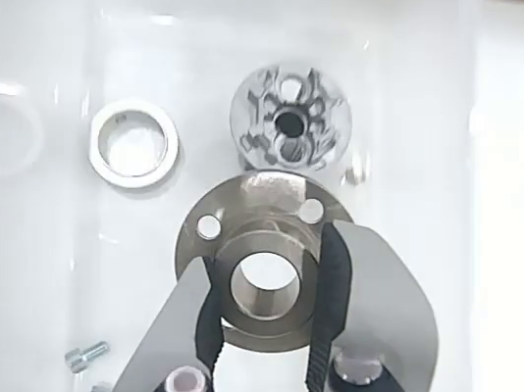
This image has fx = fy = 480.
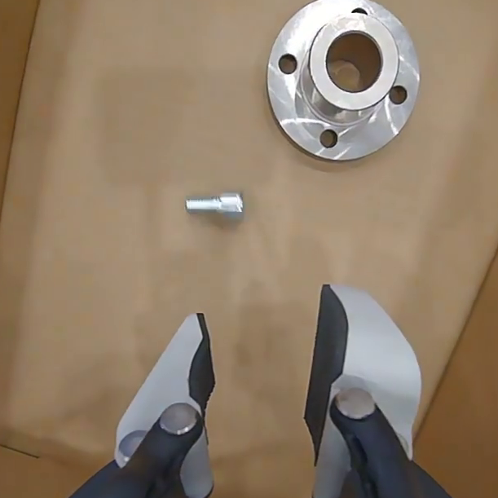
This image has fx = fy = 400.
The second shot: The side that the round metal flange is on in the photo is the right.
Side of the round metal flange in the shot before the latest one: left.
